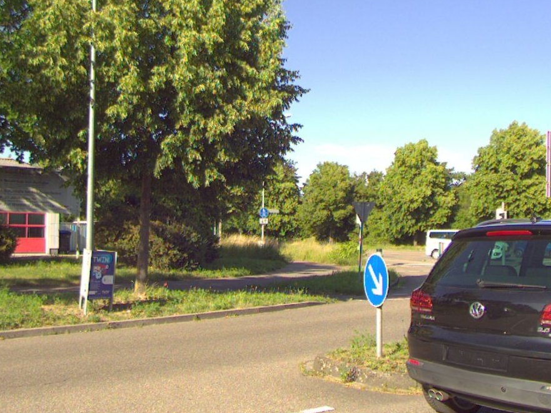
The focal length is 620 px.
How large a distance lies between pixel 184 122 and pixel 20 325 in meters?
5.20

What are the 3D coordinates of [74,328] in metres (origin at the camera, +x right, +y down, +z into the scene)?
(-3.33, 1.95, 9.82)

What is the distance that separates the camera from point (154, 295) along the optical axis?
12.8 metres

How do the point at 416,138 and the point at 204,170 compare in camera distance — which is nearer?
the point at 204,170

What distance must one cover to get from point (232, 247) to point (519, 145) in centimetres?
3994

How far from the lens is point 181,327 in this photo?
10118 millimetres

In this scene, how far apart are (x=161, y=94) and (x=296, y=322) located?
5314 mm

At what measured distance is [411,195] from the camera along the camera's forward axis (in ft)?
228

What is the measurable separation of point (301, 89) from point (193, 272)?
9.75m

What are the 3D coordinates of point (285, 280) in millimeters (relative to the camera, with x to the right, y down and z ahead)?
(281, 2263, 19553)

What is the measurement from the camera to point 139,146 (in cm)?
1341

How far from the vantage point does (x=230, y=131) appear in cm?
1465

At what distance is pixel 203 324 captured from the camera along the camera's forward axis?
34.6 feet

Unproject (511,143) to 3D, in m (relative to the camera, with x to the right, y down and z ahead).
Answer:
(22.54, -5.85, 62.95)

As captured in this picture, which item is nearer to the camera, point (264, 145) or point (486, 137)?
point (264, 145)

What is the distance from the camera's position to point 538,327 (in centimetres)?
429

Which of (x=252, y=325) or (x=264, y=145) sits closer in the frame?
(x=252, y=325)

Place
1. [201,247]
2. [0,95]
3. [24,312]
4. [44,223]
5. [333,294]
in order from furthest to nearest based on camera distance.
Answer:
[44,223], [201,247], [333,294], [0,95], [24,312]

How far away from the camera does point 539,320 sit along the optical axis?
430 centimetres

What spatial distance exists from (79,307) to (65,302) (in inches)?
32.0

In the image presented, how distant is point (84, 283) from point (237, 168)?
4.32m

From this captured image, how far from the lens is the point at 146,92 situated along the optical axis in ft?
41.1

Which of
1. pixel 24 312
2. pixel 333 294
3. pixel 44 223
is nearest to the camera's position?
pixel 24 312
